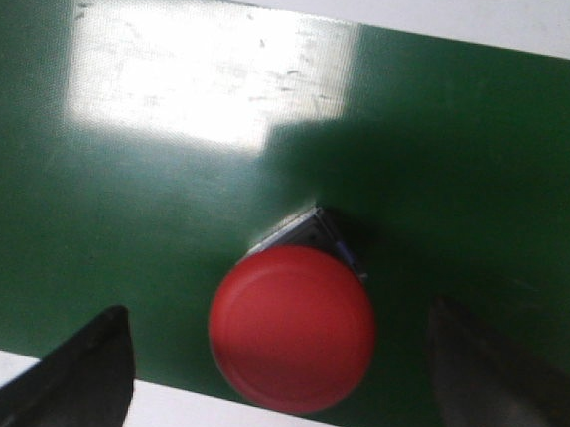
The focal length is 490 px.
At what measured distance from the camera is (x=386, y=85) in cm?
17.0

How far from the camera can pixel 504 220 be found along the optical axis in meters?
0.173

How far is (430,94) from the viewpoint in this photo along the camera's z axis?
170 millimetres

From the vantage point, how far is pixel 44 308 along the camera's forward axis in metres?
0.191

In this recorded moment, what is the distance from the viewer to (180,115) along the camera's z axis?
0.177 metres

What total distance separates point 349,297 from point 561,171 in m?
0.104

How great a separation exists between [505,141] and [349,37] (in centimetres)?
6.5

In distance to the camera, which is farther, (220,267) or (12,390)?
(220,267)

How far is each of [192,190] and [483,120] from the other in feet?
0.346

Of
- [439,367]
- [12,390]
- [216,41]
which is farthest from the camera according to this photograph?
[216,41]

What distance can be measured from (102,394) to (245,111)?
4.29 inches

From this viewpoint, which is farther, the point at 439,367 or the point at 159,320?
the point at 159,320

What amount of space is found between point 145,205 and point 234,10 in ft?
0.253

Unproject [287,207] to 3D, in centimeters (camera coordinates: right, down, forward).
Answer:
(0.1, -0.2, 17.7)

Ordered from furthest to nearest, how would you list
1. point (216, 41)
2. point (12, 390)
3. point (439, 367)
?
point (216, 41), point (439, 367), point (12, 390)

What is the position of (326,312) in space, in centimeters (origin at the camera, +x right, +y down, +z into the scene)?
(0.9, 2.2, 11.1)

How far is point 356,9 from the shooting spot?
0.231 meters

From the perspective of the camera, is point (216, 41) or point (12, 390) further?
point (216, 41)

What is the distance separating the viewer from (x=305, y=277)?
11.2cm

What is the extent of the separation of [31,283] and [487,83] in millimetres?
183

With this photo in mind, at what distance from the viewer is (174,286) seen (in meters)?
0.185

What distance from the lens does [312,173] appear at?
175mm

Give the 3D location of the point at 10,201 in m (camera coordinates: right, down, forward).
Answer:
(-0.106, -0.005, 0.188)
